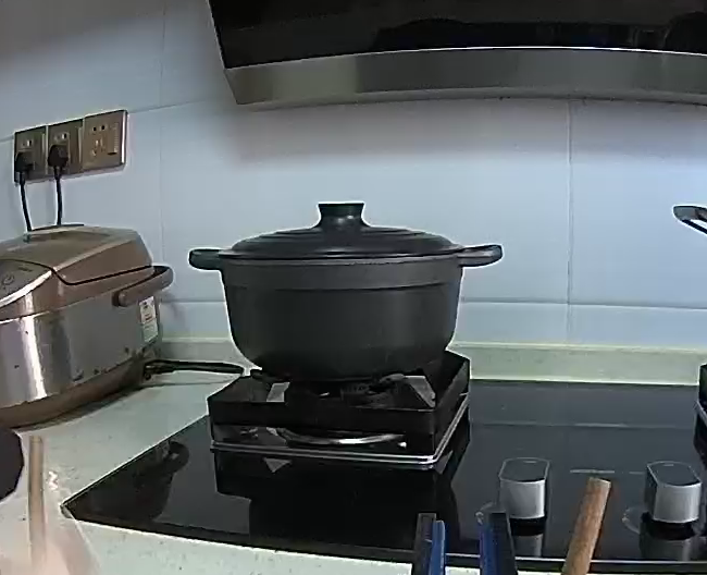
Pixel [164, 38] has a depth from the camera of 39 in.
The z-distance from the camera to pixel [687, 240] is 32 in.
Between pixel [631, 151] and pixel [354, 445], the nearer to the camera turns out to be pixel [354, 445].
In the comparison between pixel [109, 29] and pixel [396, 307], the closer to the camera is pixel [396, 307].
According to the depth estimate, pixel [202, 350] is 39 in from the camera.
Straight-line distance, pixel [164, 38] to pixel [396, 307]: 27 in.
